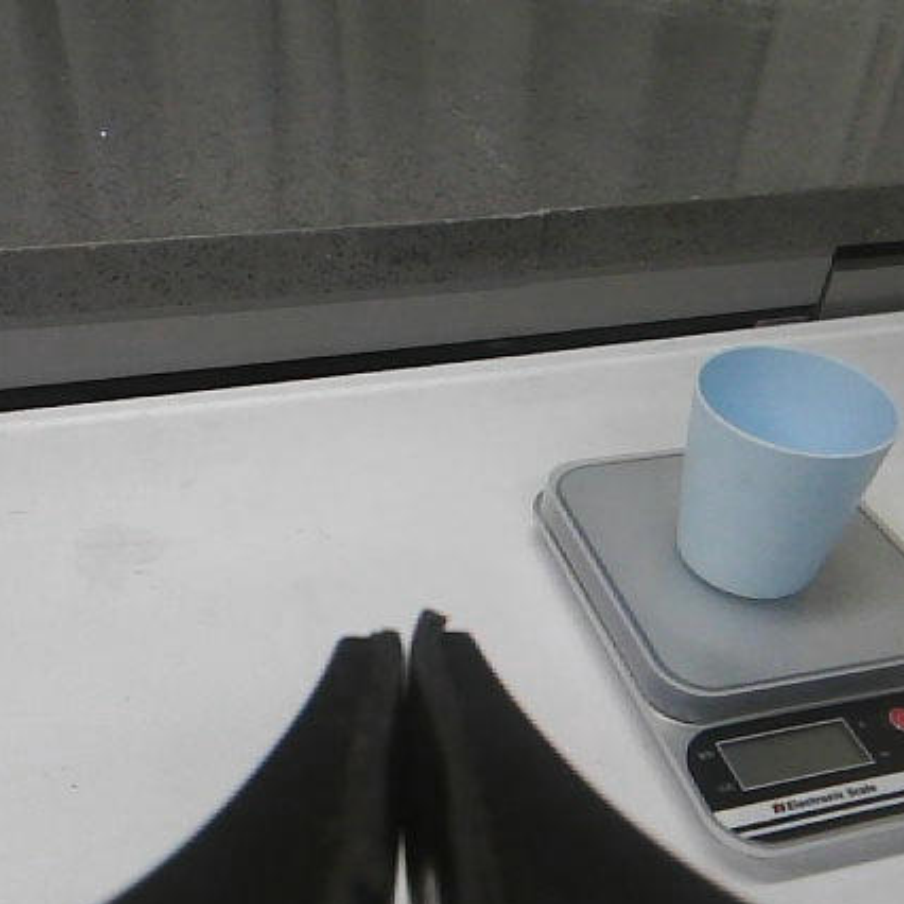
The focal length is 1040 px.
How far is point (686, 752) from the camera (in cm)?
38.6
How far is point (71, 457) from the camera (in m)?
0.532
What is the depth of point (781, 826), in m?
0.361
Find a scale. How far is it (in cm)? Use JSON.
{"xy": [828, 720], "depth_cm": 39.7}
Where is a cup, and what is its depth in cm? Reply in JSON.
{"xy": [790, 425], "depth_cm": 42.8}
